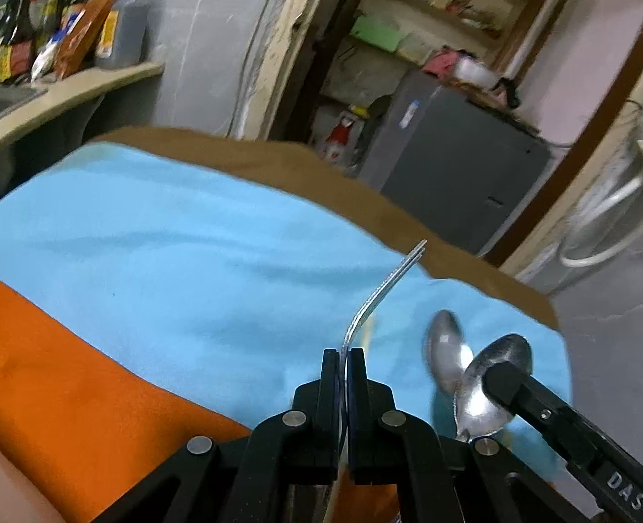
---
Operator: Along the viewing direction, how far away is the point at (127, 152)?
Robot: 19.9 centimeters.
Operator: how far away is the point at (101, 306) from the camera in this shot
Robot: 12.3 centimeters.
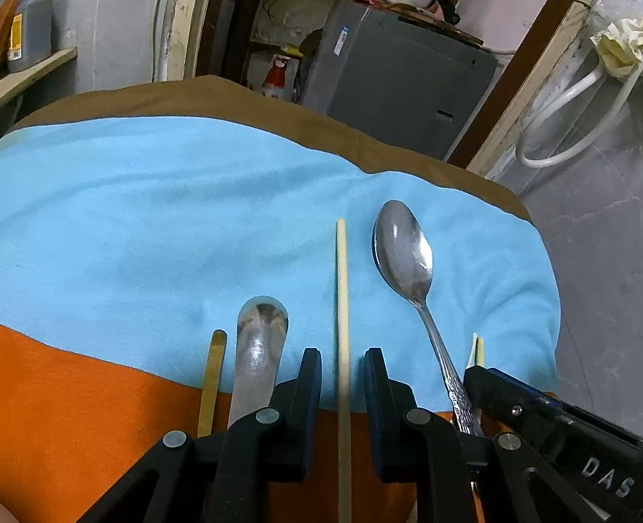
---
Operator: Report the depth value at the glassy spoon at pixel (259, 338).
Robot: 12.2 centimeters.
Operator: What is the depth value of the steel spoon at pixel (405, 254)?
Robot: 15.6 centimeters.
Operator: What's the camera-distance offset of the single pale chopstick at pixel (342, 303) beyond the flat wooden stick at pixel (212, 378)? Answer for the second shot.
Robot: 3.2 centimeters.
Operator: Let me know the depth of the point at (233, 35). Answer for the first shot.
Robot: 42.9 centimeters.
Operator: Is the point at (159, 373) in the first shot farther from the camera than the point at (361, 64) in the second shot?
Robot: Nope.
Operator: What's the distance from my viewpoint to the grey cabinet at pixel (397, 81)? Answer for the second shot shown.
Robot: 80.0 centimeters.
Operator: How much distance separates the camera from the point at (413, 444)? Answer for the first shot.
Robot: 6.3 centimeters.
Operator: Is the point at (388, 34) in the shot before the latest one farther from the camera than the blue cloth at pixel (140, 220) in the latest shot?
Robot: Yep.
